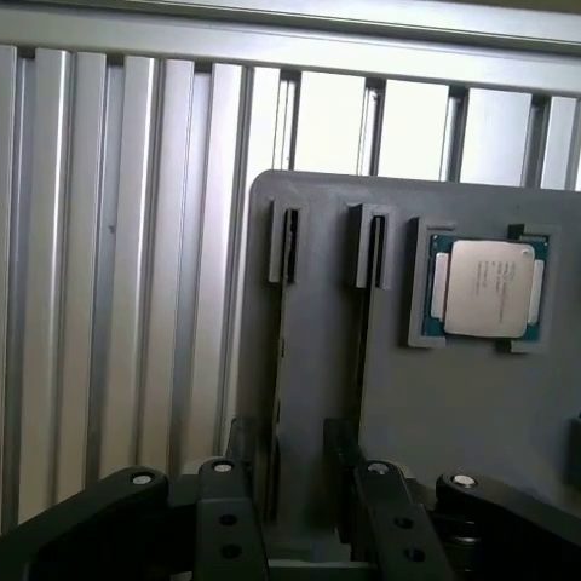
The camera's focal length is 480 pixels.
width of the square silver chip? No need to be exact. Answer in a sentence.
I'd estimate 4 centimetres.
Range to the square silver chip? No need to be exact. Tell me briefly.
Estimated at 21 centimetres.
